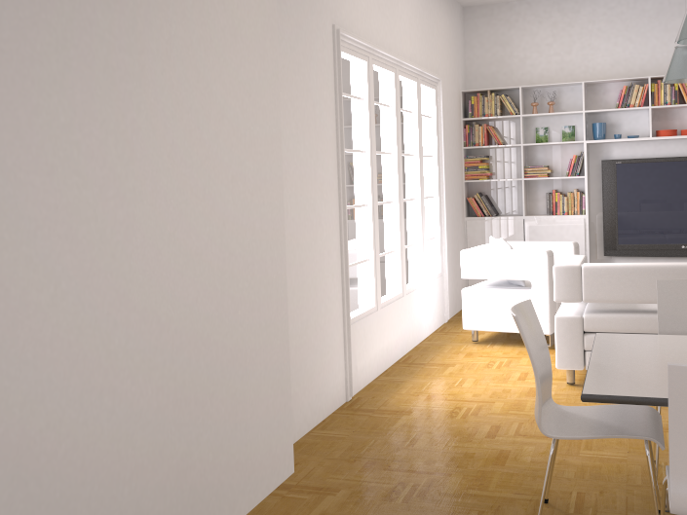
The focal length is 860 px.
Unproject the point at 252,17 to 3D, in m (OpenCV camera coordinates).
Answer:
(-0.43, -1.13, 4.00)

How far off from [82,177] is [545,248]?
6218mm

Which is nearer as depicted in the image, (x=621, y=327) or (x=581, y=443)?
(x=581, y=443)

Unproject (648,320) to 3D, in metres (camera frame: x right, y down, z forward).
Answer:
(2.03, 0.42, 5.94)

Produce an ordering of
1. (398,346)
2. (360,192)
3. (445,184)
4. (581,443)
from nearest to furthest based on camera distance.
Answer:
(581,443) → (360,192) → (398,346) → (445,184)

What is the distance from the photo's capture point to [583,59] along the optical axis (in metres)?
9.89

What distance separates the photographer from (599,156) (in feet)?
32.3

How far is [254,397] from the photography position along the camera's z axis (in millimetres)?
4017

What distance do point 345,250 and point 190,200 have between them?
2484 millimetres

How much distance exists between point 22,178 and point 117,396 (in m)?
0.87

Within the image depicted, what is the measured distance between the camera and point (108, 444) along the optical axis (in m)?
2.88

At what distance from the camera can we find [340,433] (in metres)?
5.15

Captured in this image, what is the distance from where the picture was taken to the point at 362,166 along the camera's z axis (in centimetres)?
647

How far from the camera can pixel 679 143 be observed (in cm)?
959

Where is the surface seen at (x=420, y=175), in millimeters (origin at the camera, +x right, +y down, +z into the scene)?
(711, -761, 8050)

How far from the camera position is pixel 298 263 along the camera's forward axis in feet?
16.6

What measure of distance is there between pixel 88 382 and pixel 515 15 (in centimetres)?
846

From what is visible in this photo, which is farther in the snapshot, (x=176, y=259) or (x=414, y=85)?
(x=414, y=85)

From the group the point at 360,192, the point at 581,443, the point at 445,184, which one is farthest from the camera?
the point at 445,184

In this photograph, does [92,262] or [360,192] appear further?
[360,192]

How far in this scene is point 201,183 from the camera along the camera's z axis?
351 cm

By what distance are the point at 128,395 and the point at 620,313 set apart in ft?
13.1

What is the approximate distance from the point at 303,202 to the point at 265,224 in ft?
3.36
